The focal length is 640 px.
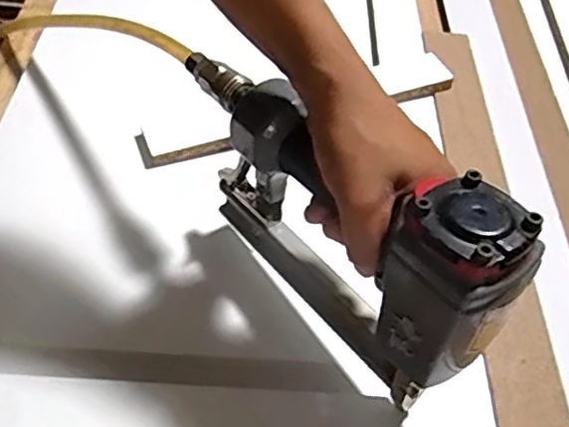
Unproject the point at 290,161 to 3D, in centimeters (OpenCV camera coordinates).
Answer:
(0.4, -3.1, 38.9)

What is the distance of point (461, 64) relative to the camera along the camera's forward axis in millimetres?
675

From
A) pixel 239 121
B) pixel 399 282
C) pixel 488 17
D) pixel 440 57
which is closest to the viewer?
pixel 399 282

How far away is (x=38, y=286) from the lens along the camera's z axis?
480 mm

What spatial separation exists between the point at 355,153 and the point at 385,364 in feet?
0.50

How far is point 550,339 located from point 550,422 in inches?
2.55

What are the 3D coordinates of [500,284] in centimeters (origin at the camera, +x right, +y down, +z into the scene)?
(9.7, 3.2, 28.7)

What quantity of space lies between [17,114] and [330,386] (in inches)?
14.99

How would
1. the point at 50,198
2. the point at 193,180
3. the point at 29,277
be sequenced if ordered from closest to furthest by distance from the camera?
the point at 29,277 < the point at 50,198 < the point at 193,180

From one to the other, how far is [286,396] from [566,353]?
0.663 ft

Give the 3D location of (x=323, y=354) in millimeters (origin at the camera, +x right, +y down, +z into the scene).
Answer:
(28, 101, 459)

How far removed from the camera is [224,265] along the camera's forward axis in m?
0.50

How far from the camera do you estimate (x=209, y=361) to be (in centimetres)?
44.2

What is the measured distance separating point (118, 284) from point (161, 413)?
0.12m

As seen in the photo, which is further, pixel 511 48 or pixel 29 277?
pixel 511 48

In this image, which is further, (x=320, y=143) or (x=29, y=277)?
(x=29, y=277)

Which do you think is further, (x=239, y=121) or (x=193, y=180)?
(x=193, y=180)

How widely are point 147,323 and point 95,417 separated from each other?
7.9cm

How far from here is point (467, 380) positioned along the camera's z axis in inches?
17.10

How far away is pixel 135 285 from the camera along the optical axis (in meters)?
0.48

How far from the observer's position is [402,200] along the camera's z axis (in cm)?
32.6

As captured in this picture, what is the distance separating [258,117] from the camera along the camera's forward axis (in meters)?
0.40

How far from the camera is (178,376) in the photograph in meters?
0.43
